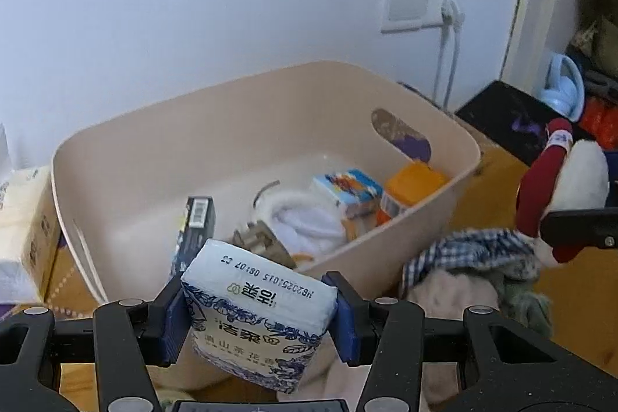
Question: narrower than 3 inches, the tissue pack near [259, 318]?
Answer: Yes

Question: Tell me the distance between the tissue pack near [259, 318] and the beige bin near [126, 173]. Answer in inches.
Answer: Around 11.1 inches.

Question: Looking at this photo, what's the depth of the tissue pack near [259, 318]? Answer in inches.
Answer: 4.6 inches, roughly.

